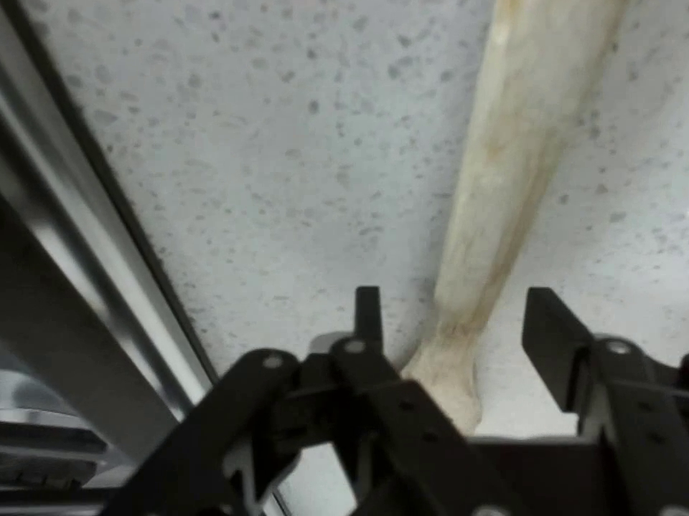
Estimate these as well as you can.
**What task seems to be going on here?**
The gripper seems to be lining up to grasp a long, pale object on a speckled surface.

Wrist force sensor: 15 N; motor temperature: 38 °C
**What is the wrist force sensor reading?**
The wrist force sensor reads 15 N.

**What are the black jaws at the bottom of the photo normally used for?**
They are used for gripping and holding things.

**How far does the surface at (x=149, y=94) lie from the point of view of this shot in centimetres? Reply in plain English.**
Somewhere near 11.8 cm.

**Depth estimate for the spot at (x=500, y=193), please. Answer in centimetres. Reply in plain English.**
Close to 13.6 cm.

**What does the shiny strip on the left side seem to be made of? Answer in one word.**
Metal

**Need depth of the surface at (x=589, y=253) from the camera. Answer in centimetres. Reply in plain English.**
Roughly 16.6 cm.

